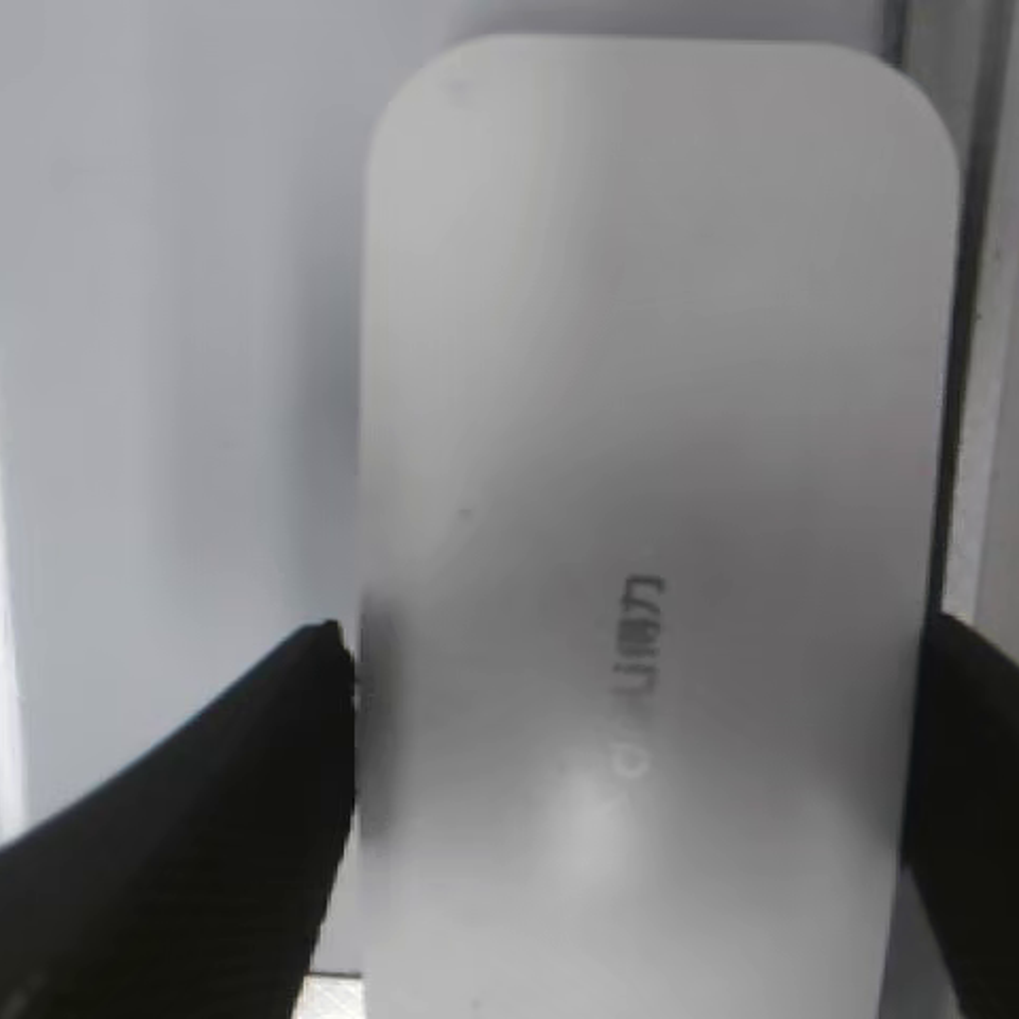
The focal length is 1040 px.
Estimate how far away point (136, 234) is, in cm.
13.8
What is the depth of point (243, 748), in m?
0.09
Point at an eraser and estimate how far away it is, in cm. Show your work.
Position in the image: (648, 383)
Endpoints: (361, 507), (932, 512)
Size in pixels = √((932 − 361)² + (512 − 507)²) = 571 px
Actual size ≈ 6.0 cm
Distance from the camera = focal length × actual size / size in pixels = 1040 × 6.0 / 571 = 10.9 cm
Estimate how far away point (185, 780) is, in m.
0.08
